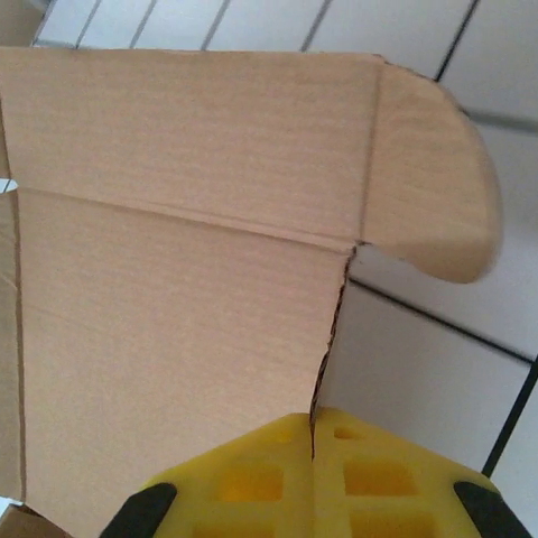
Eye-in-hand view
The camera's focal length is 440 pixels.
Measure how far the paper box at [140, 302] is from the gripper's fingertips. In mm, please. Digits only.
89
